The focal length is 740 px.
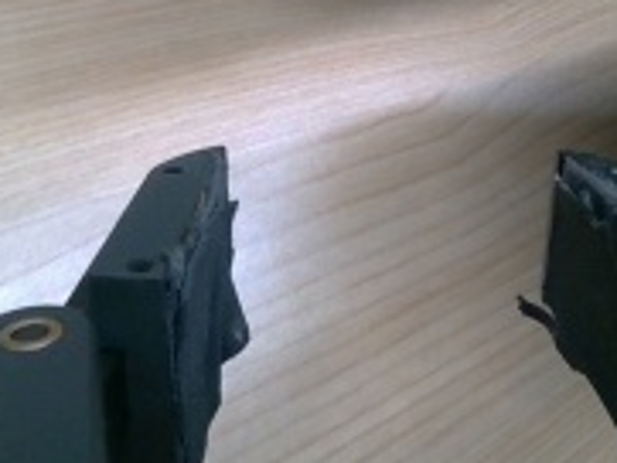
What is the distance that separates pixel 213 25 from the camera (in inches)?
7.81

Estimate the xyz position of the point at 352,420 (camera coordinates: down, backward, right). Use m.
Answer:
(0.042, -0.168, 0.010)

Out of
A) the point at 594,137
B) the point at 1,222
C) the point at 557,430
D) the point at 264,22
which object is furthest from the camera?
the point at 594,137

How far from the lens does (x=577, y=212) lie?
0.099 metres

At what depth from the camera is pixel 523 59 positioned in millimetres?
231

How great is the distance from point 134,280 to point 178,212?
1.6 centimetres

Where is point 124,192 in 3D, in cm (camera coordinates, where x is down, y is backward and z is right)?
(-0.9, -17.2, -4.3)

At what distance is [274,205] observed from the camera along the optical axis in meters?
0.183

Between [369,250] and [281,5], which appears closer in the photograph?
[369,250]

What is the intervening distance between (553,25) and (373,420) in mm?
149

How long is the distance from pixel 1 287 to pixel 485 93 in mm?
144

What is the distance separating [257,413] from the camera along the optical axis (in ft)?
0.531

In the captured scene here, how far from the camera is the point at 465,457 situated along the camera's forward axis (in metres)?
0.173

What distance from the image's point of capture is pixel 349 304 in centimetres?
17.9

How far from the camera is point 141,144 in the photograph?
178 mm

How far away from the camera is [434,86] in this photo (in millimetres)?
214

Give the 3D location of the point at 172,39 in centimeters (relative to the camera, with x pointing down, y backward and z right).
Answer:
(-5.1, -19.3, -3.6)

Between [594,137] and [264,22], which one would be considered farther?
[594,137]

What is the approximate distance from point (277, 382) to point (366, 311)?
0.029 metres

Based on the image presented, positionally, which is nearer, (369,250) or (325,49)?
(369,250)

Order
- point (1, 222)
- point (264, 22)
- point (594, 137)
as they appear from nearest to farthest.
1. point (1, 222)
2. point (264, 22)
3. point (594, 137)

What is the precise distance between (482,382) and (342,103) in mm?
82

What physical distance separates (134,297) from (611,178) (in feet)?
0.203
